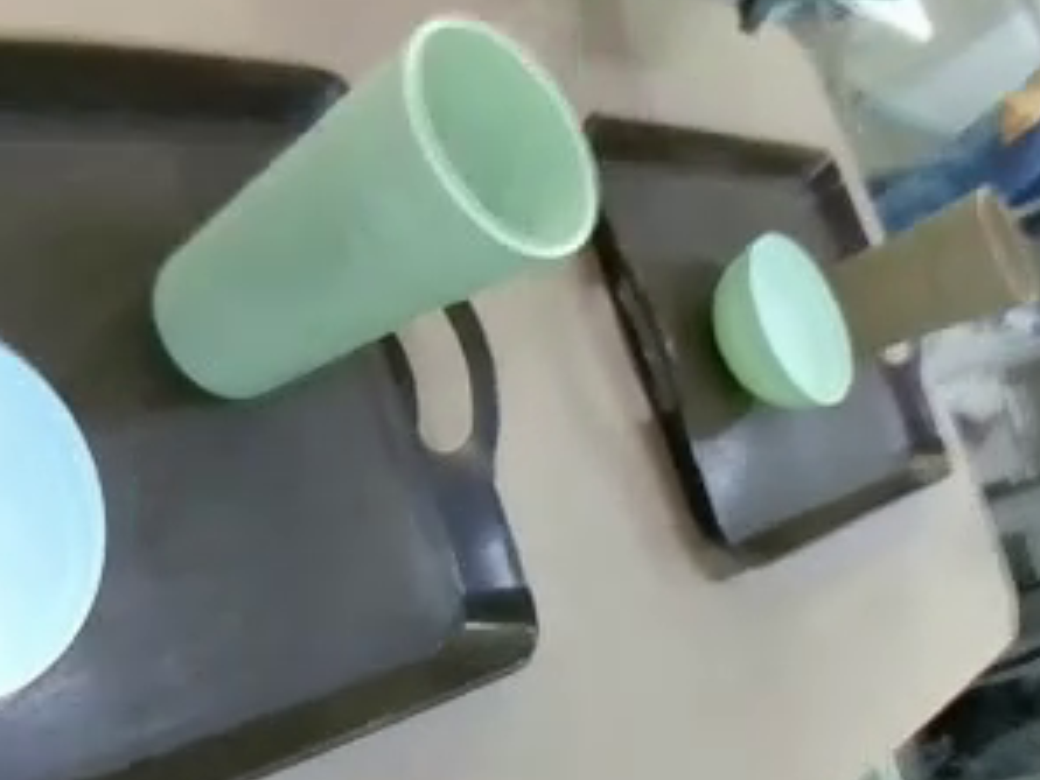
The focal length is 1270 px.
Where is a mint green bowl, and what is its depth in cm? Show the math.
Pixel: (782, 330)
Edges: (743, 253), (818, 403)
Span in the image = √((818 − 743)² + (403 − 253)²) = 168 px
Real span ≈ 10.9 cm
Depth = focal length × real span / span in the image = 1270 × 10.9 / 168 = 82.4 cm
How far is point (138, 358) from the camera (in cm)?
51.0
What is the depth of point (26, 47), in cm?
46.4
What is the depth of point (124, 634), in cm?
46.7
